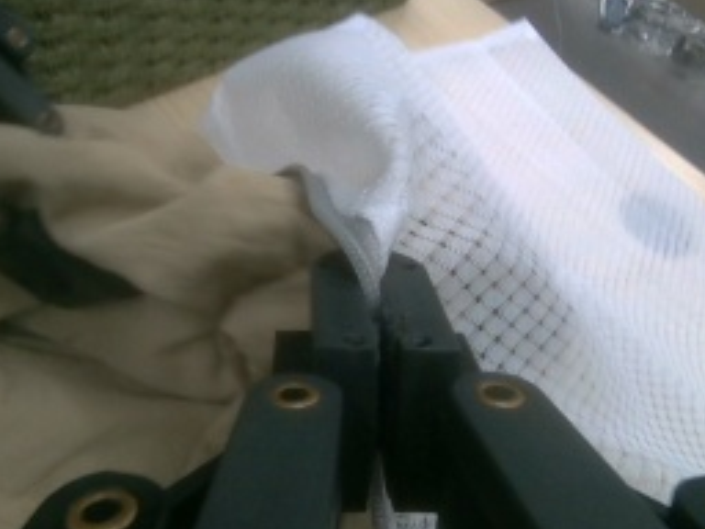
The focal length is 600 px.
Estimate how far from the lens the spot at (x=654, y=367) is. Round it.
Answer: The range from the camera to the spot at (x=654, y=367) is 12 in.
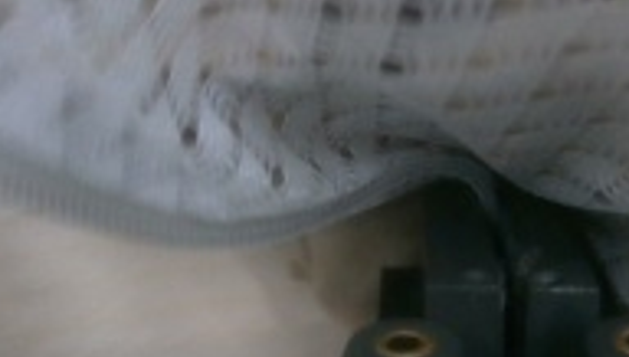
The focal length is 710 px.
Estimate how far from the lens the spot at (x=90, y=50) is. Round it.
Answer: The range from the camera to the spot at (x=90, y=50) is 3 in.
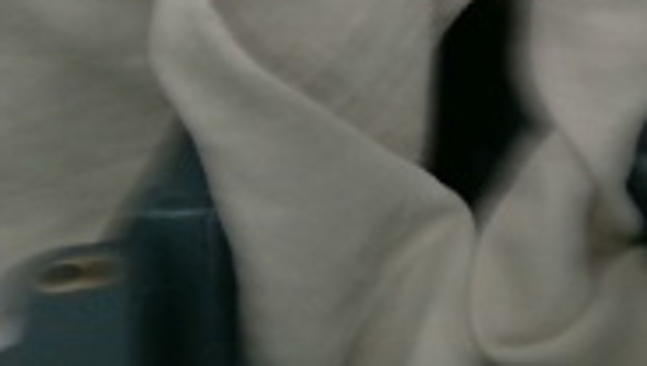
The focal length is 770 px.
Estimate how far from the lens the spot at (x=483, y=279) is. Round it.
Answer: The range from the camera to the spot at (x=483, y=279) is 3 in.
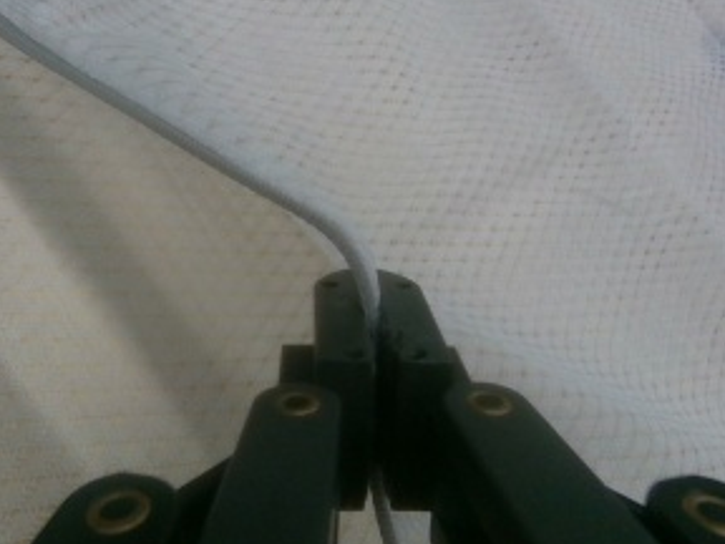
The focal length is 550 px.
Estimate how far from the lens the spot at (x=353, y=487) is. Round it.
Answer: The range from the camera to the spot at (x=353, y=487) is 3 in.
